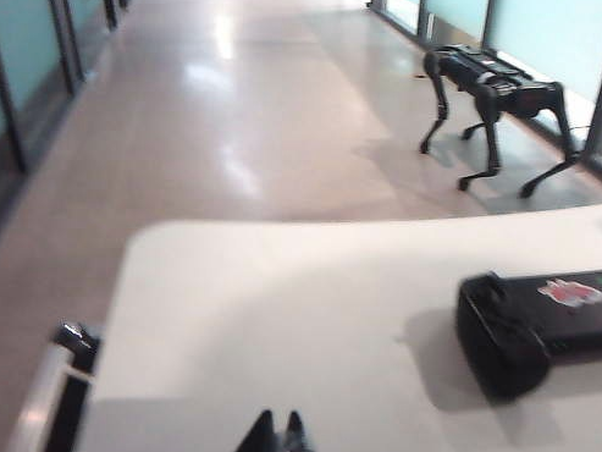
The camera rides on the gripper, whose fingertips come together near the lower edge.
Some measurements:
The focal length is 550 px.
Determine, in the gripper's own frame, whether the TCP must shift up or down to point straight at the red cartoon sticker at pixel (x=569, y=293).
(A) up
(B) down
(B)
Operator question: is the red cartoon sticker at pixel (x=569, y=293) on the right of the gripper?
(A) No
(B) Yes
(B)
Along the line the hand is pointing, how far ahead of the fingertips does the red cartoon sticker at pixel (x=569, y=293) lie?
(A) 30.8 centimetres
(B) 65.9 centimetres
(A)
